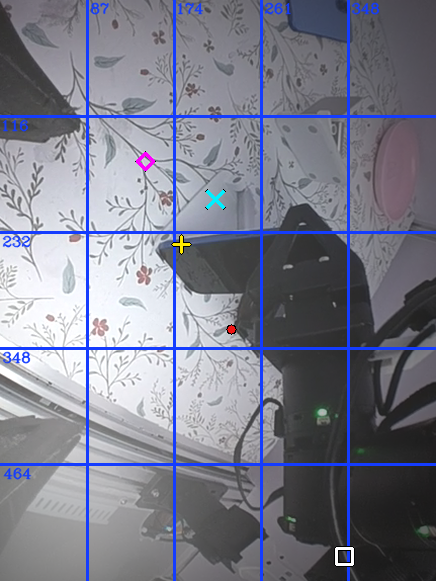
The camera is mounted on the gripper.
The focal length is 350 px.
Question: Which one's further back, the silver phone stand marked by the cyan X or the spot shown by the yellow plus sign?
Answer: The silver phone stand marked by the cyan X is further away.

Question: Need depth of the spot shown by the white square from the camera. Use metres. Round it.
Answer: Roughly 0.12 m.

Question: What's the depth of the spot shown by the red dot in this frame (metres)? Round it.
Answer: 0.42 m, roughly.

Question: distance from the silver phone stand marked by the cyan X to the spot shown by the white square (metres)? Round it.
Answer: roughly 0.31 m

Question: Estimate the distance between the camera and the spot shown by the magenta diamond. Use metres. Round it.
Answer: Its depth is about 0.28 m.

